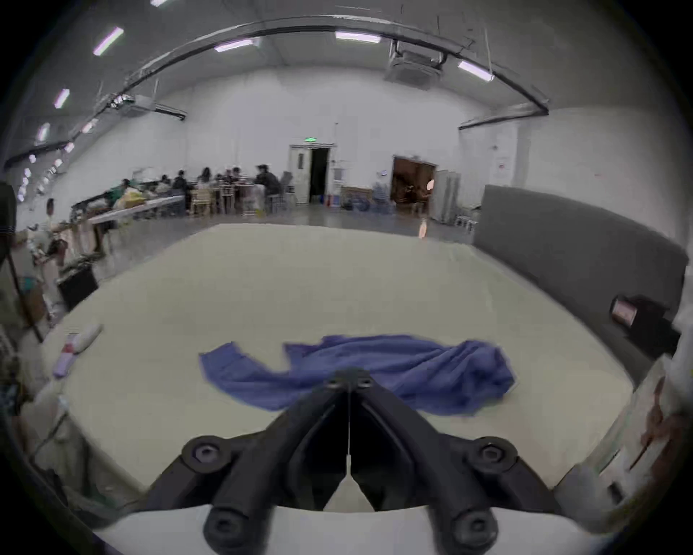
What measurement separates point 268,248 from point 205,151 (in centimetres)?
640.6

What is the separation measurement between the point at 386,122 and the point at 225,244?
6.53 m

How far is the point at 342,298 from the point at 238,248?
63.0 centimetres

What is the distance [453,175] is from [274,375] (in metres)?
6.36

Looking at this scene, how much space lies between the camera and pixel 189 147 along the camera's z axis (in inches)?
158.13

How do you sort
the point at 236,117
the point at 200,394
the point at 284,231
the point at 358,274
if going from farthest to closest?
the point at 236,117 > the point at 284,231 > the point at 358,274 > the point at 200,394

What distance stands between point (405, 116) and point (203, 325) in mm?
7158

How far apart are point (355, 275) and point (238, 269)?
0.44 metres

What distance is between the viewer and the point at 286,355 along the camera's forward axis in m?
0.38

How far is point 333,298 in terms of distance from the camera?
59.3 cm

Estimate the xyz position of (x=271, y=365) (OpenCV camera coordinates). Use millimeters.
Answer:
(-142, 164, 351)

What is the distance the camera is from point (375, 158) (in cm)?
576.1

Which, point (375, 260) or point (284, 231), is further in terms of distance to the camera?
point (284, 231)

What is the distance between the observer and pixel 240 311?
0.48m

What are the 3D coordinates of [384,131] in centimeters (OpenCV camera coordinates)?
(118.2, -456.1, 528.8)

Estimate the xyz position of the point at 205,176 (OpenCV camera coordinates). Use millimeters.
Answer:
(-4307, -3088, 4801)

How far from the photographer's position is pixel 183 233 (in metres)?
3.04

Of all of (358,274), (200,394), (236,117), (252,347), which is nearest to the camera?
(200,394)

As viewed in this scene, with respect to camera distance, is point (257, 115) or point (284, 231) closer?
point (284, 231)

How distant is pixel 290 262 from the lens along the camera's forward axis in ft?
2.64

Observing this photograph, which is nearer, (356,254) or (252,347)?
(252,347)

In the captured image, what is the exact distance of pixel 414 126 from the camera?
16.528 ft

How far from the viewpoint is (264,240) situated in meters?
1.04
